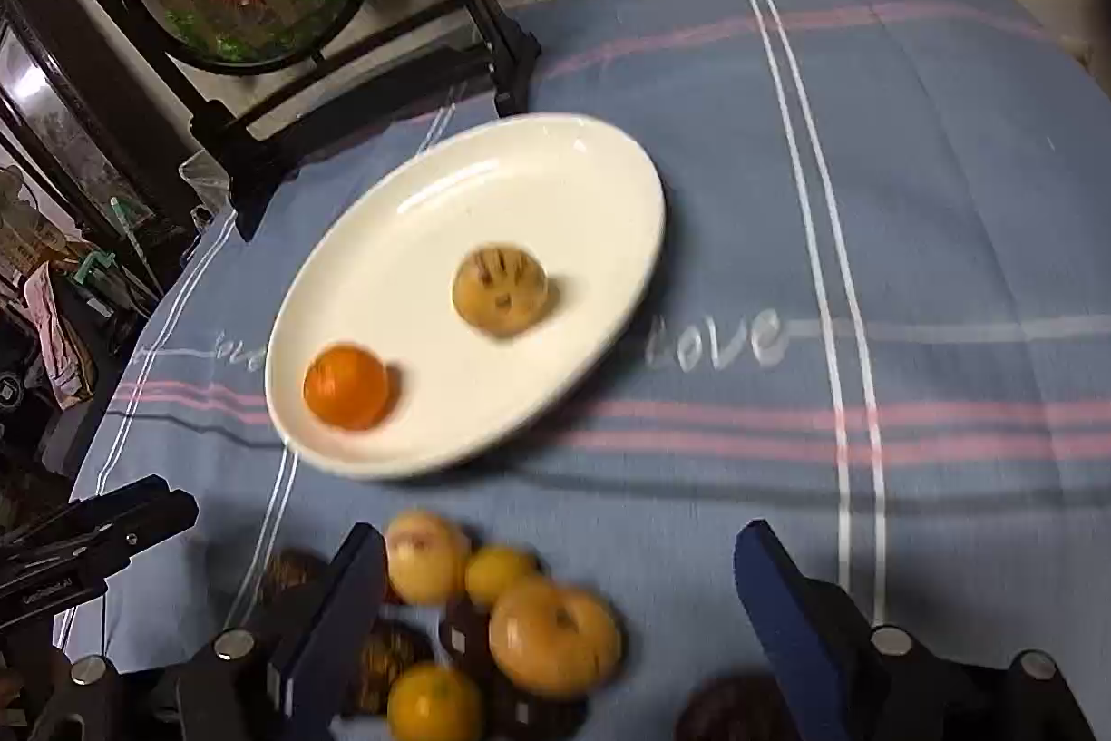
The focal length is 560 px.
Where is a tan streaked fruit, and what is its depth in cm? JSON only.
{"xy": [500, 292], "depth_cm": 25.3}
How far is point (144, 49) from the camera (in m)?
0.38
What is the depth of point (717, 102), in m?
0.31
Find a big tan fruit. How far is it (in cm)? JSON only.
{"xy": [556, 637], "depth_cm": 17.0}
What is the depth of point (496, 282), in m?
0.25
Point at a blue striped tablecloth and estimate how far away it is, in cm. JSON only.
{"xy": [980, 519], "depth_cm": 14.8}
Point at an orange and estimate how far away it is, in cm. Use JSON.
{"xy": [347, 387], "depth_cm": 26.5}
